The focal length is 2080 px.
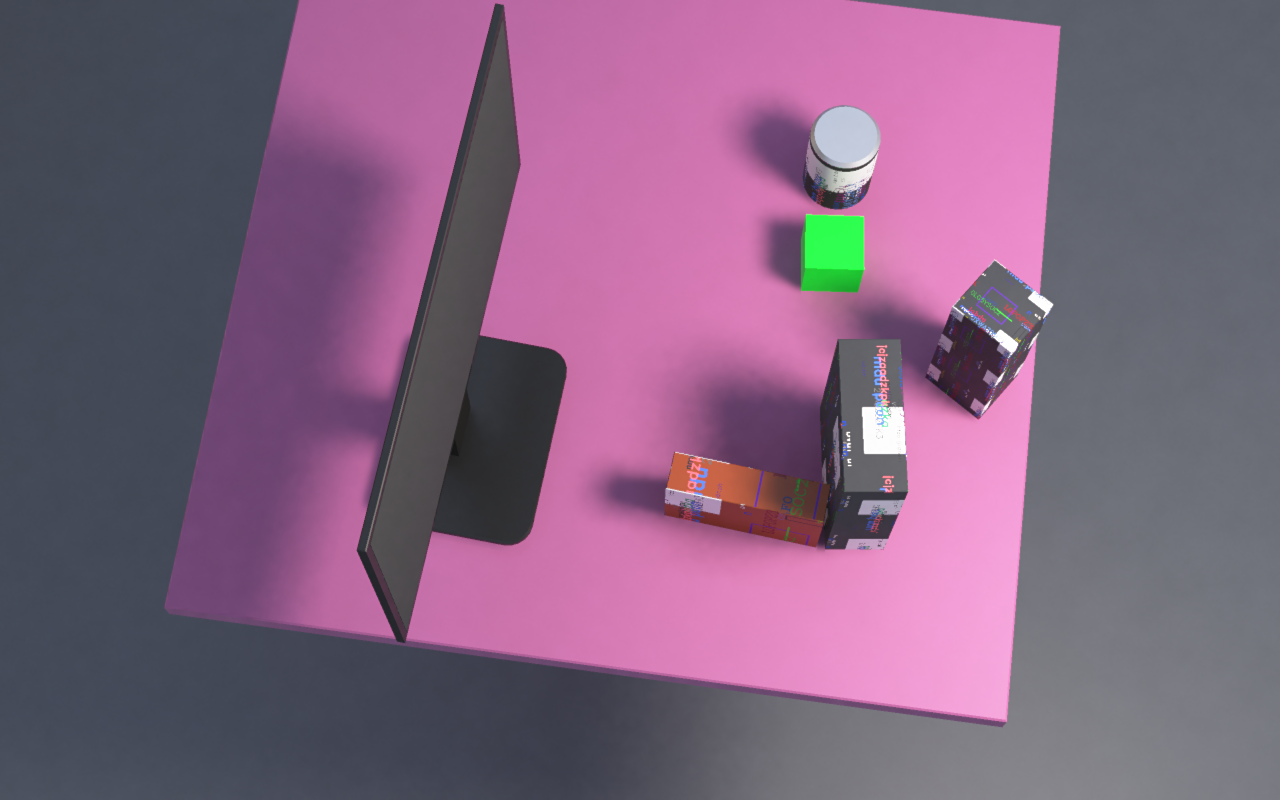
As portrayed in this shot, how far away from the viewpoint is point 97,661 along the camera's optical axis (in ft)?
9.561

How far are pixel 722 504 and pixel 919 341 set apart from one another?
31.0 centimetres

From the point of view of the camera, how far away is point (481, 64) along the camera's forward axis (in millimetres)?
1830

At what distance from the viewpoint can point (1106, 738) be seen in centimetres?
288.7

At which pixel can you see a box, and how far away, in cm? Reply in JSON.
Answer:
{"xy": [746, 499], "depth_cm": 206.8}

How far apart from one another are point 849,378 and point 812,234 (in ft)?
0.837

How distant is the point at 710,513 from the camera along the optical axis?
83.31 inches

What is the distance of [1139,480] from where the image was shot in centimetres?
301.5

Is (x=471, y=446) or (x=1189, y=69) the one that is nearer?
(x=471, y=446)

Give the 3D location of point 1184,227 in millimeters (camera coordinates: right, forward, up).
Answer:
(824, 3153, 261)

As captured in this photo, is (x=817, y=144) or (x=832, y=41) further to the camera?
(x=832, y=41)

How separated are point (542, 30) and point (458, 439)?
510 millimetres

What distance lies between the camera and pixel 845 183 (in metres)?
2.212

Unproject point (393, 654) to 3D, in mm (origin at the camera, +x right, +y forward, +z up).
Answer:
(-346, 2920, -357)

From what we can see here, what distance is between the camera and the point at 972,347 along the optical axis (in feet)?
6.778

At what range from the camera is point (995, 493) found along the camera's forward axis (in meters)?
2.168

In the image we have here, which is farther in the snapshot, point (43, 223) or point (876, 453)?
point (43, 223)

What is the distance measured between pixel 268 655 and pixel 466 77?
98.4 cm
